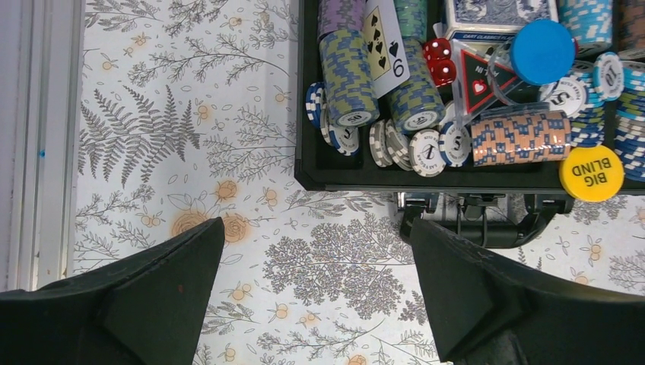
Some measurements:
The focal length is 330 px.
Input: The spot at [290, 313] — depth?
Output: 0.330 metres
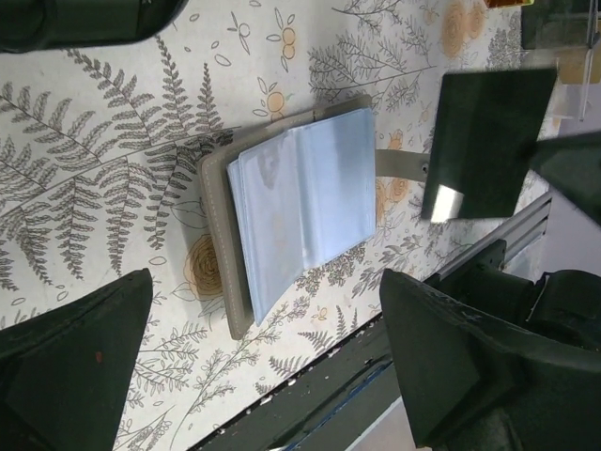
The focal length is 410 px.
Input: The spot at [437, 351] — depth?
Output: 0.101 metres
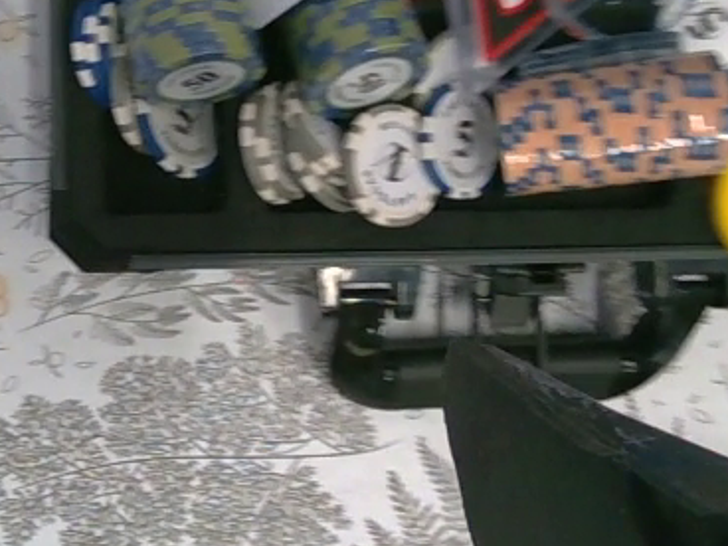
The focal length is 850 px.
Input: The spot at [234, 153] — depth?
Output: 0.277 metres
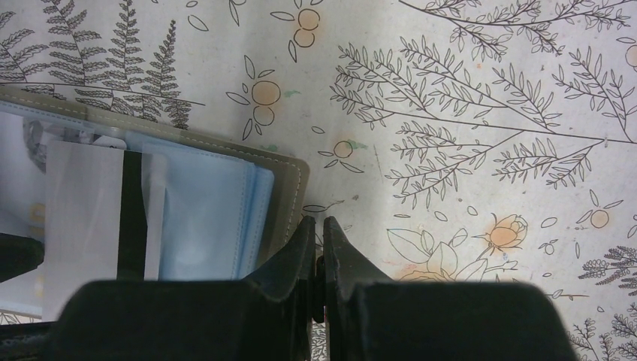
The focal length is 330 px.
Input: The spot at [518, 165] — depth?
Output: 0.154 metres
